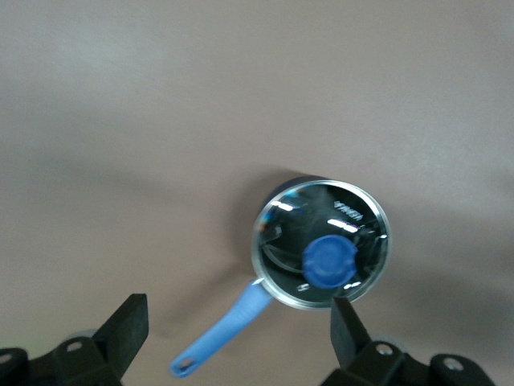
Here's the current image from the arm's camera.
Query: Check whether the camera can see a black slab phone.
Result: no
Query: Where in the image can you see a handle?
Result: x=225, y=338
